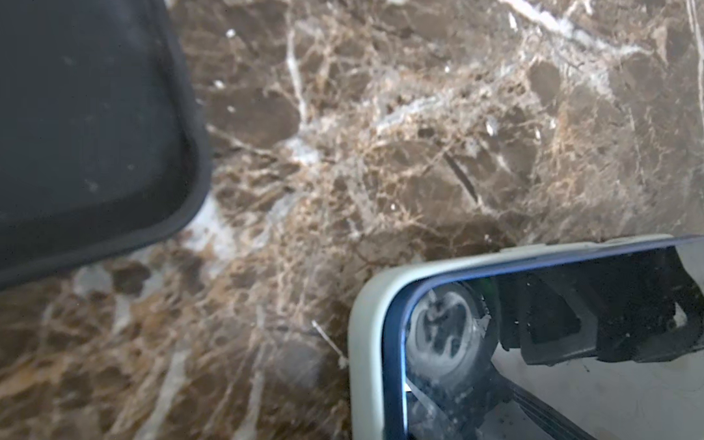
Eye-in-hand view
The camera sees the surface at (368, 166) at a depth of 105 mm.
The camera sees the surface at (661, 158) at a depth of 175 mm.
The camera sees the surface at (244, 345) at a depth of 88 mm.
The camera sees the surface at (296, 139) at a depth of 96 mm.
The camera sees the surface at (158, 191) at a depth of 81 mm.
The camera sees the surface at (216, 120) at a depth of 88 mm.
